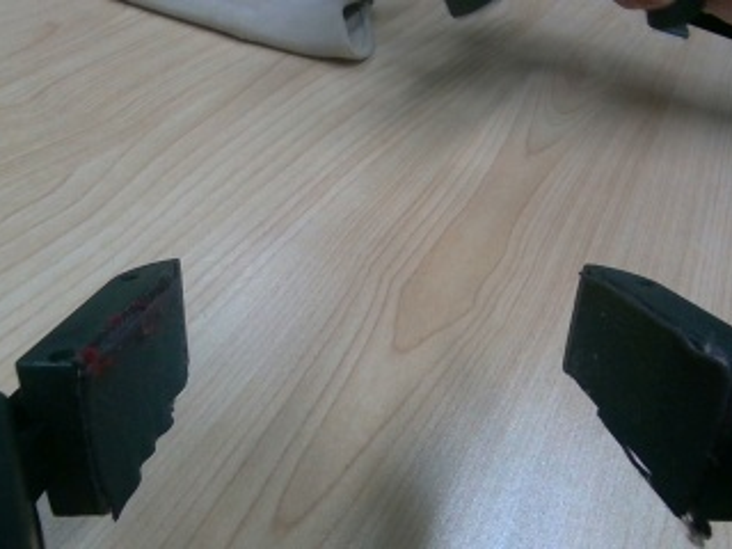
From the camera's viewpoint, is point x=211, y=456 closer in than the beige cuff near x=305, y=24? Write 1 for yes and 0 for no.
1

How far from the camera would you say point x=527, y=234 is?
around 19.4 cm

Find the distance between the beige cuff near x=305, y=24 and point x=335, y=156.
around 8.9 cm

